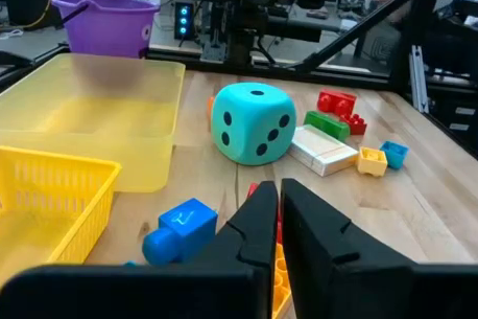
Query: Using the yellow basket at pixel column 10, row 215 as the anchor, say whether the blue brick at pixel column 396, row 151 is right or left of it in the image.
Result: right
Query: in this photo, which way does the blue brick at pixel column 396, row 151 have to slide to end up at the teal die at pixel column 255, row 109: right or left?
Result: left
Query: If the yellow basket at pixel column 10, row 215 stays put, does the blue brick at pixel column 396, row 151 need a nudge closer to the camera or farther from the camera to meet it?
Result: closer
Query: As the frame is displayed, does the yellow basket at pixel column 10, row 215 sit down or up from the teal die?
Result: down
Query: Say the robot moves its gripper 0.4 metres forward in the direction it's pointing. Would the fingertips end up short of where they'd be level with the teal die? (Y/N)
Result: N
